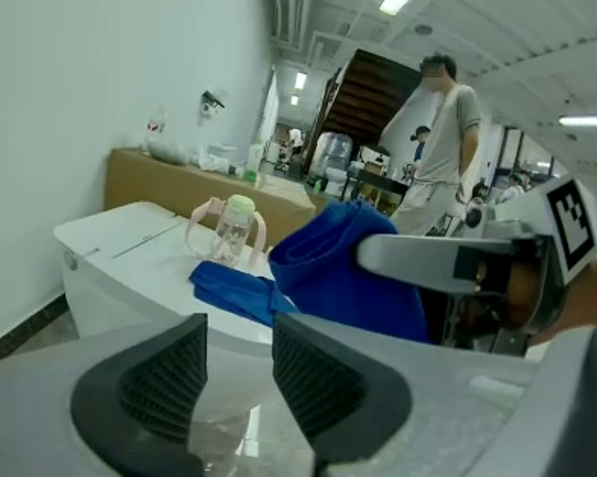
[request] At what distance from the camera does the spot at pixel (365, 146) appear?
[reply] 421.8 cm from the camera.
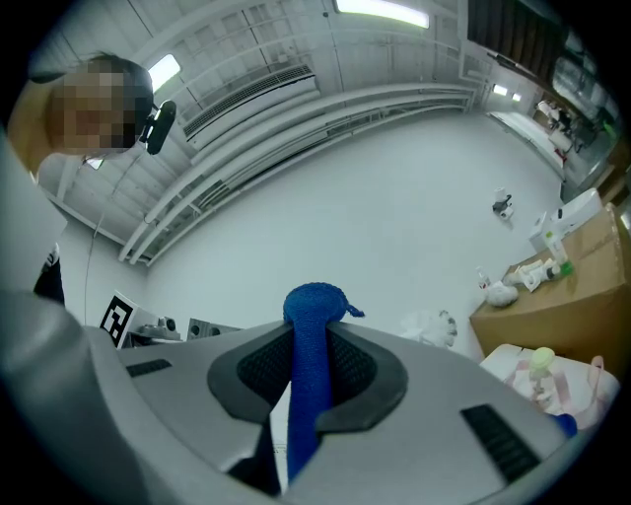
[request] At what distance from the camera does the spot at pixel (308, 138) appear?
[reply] 138.6 cm from the camera.
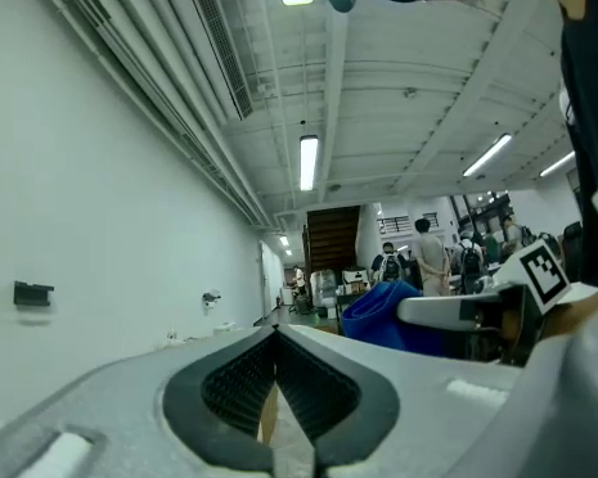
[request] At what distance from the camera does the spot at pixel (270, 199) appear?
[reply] 391.8 cm from the camera.
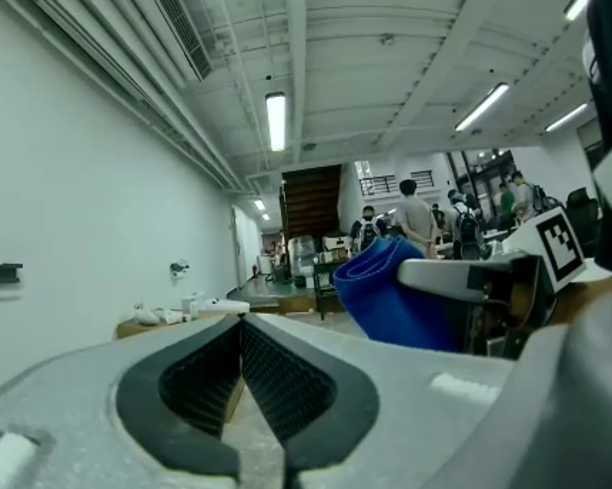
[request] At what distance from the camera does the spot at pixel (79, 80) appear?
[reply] 68.3 cm from the camera.
